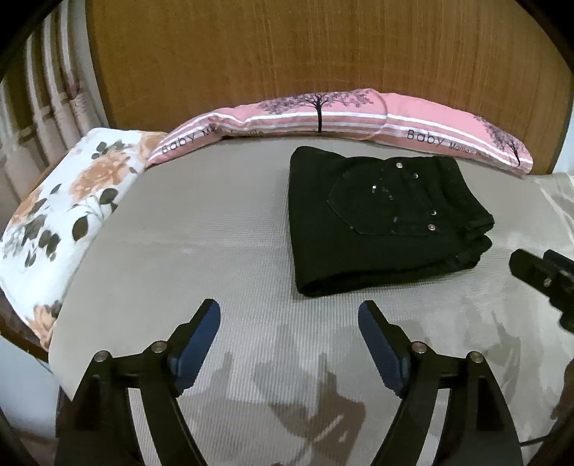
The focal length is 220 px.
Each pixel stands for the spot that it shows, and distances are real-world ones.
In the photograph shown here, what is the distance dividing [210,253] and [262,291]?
9.0 centimetres

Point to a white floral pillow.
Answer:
[68,201]

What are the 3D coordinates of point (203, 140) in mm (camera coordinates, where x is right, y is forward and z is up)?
(-198, 451, 240)

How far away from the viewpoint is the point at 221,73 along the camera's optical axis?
48.7 centimetres

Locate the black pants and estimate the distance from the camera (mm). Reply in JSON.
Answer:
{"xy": [380, 219], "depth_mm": 248}

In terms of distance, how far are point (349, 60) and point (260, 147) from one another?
35.4cm

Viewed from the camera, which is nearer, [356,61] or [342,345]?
[342,345]

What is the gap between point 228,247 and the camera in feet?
0.91

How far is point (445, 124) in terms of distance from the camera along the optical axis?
1.153 feet

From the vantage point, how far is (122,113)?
1.885ft

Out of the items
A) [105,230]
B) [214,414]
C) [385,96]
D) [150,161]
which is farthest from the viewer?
[150,161]

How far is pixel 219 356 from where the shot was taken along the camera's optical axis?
0.19 metres

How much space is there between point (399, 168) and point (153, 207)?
1.353 feet

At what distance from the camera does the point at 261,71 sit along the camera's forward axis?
477mm

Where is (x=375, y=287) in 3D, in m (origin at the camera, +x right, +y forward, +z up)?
(0.094, 0.225, -0.048)

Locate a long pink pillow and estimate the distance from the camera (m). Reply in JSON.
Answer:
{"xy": [344, 115], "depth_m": 0.385}

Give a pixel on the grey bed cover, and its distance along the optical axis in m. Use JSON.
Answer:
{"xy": [187, 258], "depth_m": 0.270}

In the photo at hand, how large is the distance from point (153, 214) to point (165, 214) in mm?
30

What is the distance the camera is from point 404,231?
233 millimetres

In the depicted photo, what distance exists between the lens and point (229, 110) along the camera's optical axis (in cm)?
43.4

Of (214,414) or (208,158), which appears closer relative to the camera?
(214,414)
